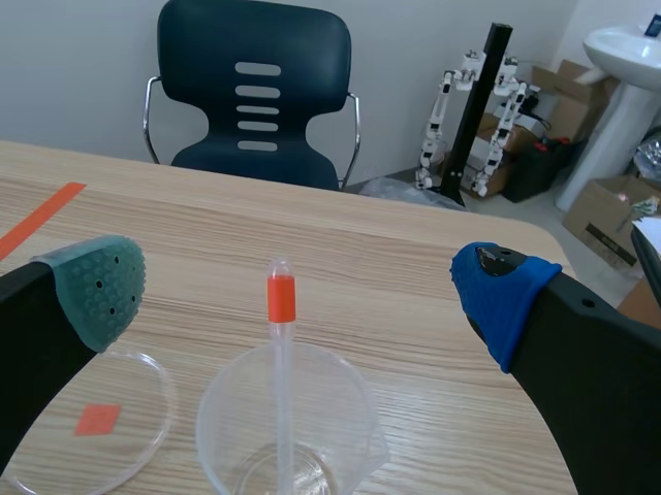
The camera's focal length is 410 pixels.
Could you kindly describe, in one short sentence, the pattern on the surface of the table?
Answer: The table has a light wood-grain pattern with fine streaks.
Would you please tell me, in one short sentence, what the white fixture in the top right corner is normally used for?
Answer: It is a sink, normally used for washing hands or other things.
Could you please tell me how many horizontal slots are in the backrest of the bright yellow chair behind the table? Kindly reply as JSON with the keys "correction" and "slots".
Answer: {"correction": "The chair behind the table is dark blue-green, not bright yellow.", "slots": 4}
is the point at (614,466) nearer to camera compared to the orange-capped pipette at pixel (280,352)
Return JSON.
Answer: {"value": true}
